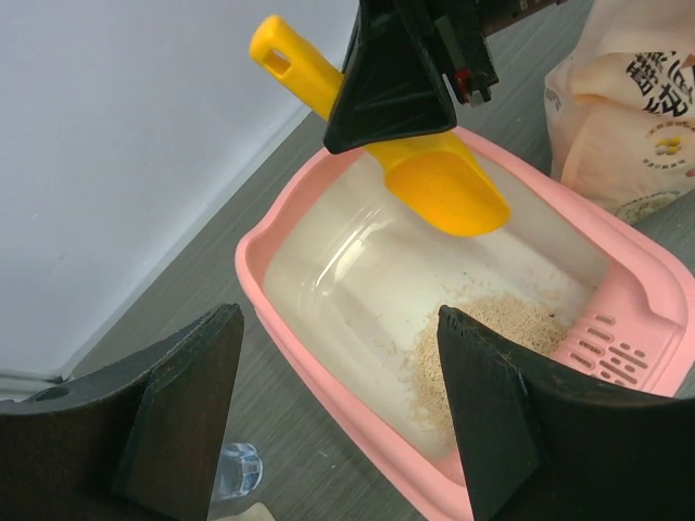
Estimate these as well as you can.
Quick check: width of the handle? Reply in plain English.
That'd be about 26 mm.
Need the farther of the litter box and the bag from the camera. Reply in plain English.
The litter box is the more distant one.
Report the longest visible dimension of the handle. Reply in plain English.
53 mm or so.
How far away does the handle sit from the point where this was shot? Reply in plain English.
That's 222 mm.
